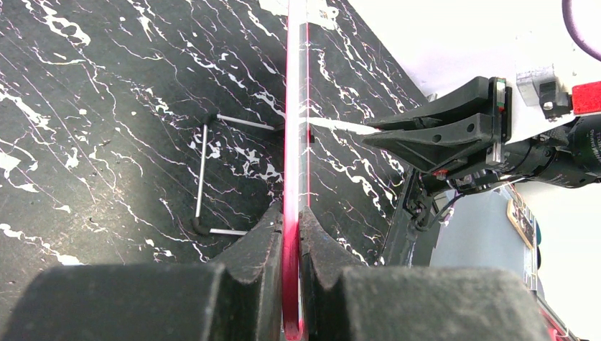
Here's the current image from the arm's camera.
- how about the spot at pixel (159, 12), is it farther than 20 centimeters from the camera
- Yes.
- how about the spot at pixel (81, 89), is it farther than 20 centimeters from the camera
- Yes.
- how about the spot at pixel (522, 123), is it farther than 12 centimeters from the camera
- Yes.
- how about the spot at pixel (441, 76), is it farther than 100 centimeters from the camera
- No.
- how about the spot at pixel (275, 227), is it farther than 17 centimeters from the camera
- No.
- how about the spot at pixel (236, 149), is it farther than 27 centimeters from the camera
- Yes.
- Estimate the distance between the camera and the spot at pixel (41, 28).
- 31.2 centimeters.
